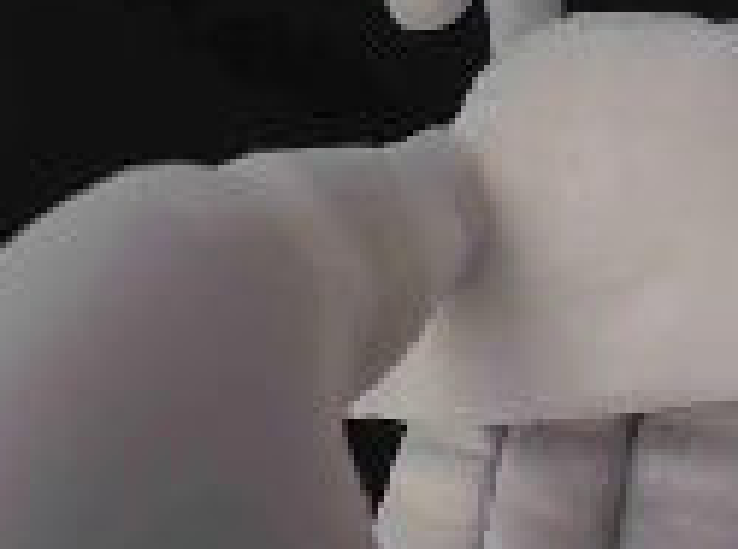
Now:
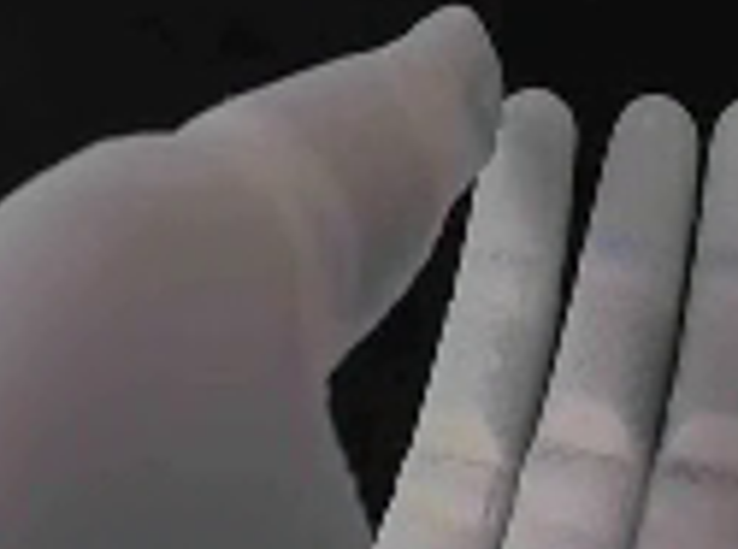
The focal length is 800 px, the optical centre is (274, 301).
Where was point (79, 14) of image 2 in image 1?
[85, 90]
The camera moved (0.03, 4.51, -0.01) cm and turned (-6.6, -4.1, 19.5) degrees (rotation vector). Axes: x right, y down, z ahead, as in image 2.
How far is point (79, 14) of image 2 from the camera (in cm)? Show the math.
In image 1: (85, 90)
Lens distortion: too large to triangulate
Estimated depth ≈ 91.3 cm
